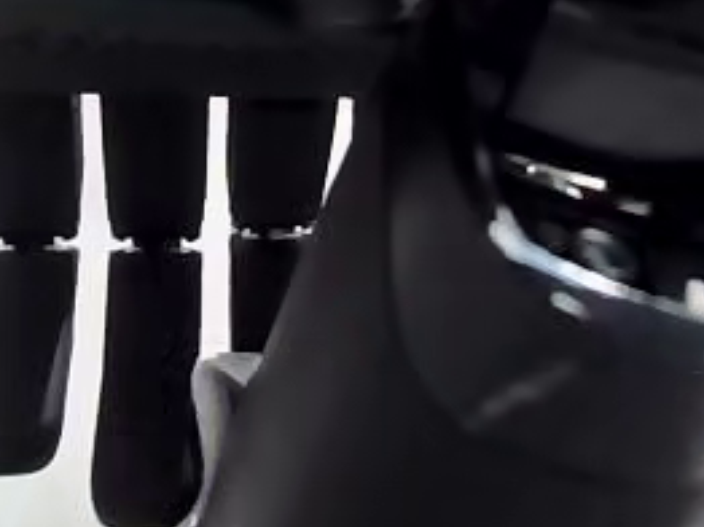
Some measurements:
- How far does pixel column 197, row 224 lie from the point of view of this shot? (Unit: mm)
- approximately 143 millimeters
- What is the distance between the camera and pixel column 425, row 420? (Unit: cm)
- approximately 6.6 centimeters
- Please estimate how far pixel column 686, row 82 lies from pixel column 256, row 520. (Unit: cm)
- approximately 5.8 centimeters
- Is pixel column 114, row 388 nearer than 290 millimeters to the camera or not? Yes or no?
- yes
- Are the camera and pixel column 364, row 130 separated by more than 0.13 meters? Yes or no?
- no
